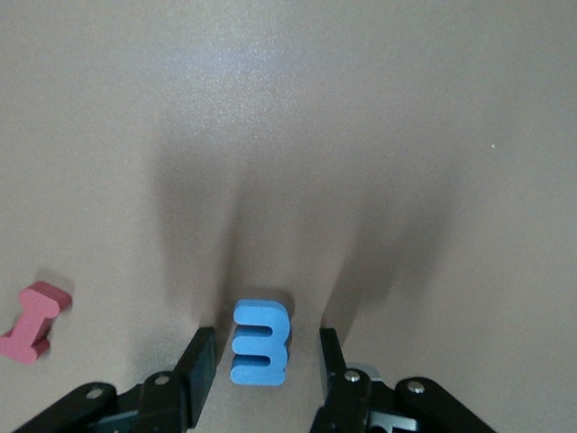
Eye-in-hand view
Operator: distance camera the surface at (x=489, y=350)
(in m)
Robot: 0.165 metres
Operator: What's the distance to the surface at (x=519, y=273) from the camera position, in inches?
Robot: 6.3 inches
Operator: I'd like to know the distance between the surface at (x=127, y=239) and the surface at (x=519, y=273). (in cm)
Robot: 17.5 centimetres
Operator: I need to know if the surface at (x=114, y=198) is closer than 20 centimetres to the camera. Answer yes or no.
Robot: yes
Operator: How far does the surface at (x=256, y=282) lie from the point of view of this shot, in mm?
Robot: 152 millimetres
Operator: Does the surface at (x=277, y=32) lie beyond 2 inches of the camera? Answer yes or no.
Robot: yes
